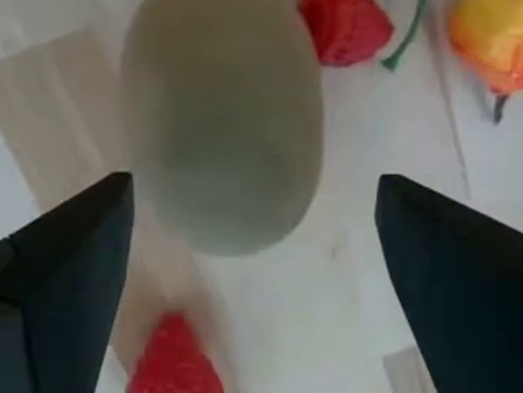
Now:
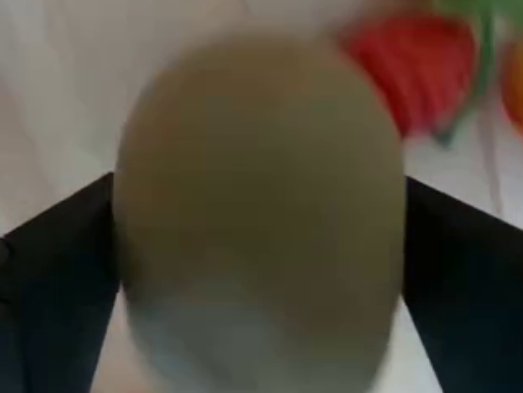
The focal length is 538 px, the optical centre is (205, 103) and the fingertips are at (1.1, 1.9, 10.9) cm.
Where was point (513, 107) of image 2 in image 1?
[455, 39]
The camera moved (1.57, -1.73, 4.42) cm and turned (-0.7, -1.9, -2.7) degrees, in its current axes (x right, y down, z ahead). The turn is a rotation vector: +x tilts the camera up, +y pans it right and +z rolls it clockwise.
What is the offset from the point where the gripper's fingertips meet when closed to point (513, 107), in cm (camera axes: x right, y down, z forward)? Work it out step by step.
Same point in image 1: (455, 39)
Lens distortion: small
Without the rotation = (455, 39) rotated by (0.7, 1.9, 2.7) degrees = (480, 44)
Parallax in y = 44 − 107 = -63 px
Pixels from centre = 44 − 103 = -59 px
Depth = (focal length × move down − pixels from centre × move ahead) / parallax = (538 × (-1.73) − (-59) × 4.42) / (-63) = (-930.74 − (-260.78)) / (-63) = -669.96 / (-63) = 10.6 cm
Right of the camera = (x − centre x) × depth / focal length = (513 − 205) × 10.6 / 538 = 6.1 cm
Down from the camera = (y − centre y) × depth / focal length = (107 − 103) × 10.6 / 538 = 0.1 cm
From the fingertips = (right, down, depth) − fingertips = (6.1, 0.1, 10.6) − (1.1, 1.9, 10.9) = (5.0, -1.8, -0.3) cm
Between the fingers? no
